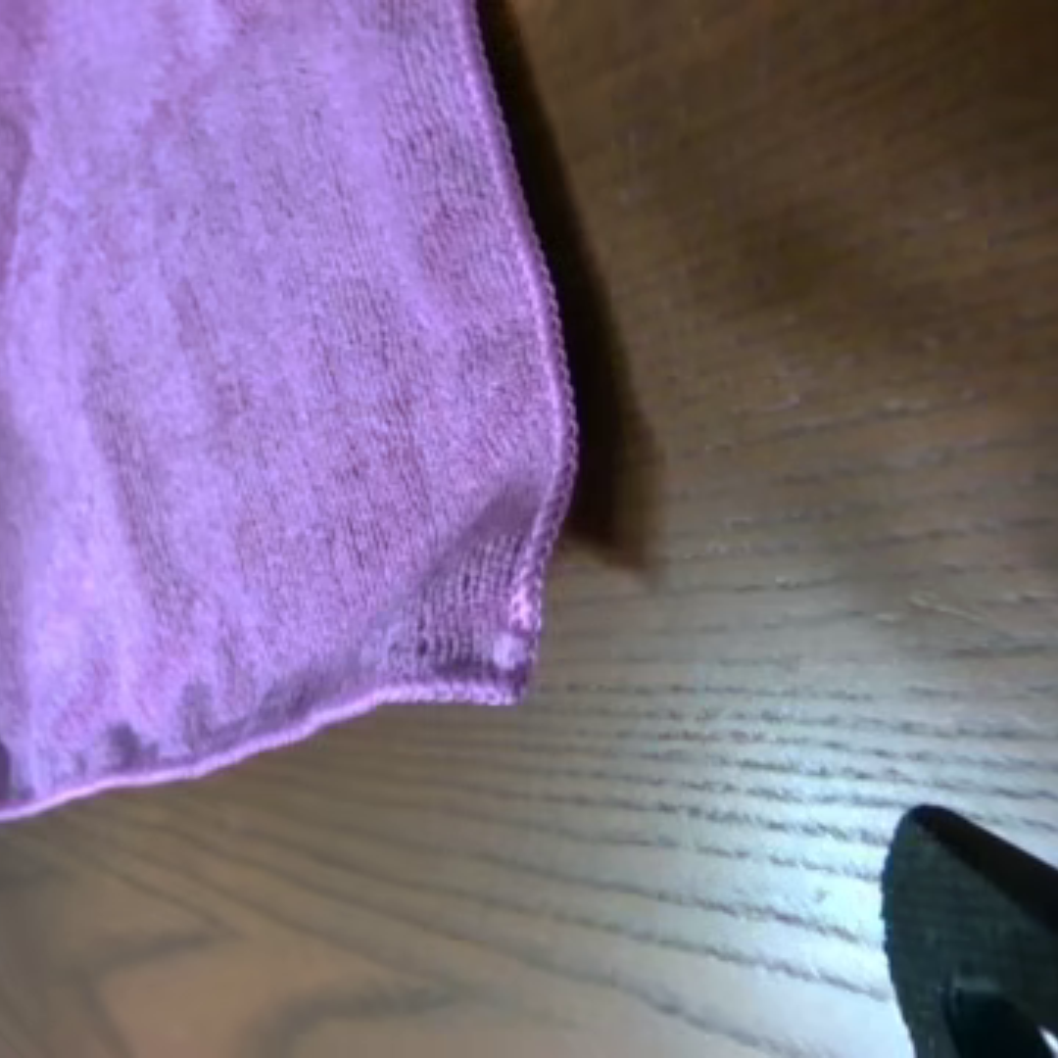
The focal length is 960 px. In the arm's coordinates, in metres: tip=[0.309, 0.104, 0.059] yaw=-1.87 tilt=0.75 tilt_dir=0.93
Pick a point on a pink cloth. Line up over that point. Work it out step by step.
Pink cloth: pixel (151, 207)
Where the gripper would land: (728, 680)
Offset right in the image: about -0.148 m
Offset up in the image: about 0.082 m
Image right, in the arm's axes = (cos(yaw), sin(yaw)) = (cos(-1.87), sin(-1.87)) = (-0.295, -0.956)
Image up, in the arm's axes = (-sin(yaw), cos(yaw)) = (0.956, -0.295)
Move = offset right * image right + offset up * image up = -0.148 * (-0.295, -0.956) + 0.082 * (0.956, -0.295) = (0.122, 0.117) m
New position = tip + move = (0.309, 0.104) + (0.122, 0.117) = (0.431, 0.221) m
Length of the move = sqrt(0.122^2 + 0.117^2) = 0.169 m
Already lined up (within 0.02 m)? 0.169 >= 0.02, so no
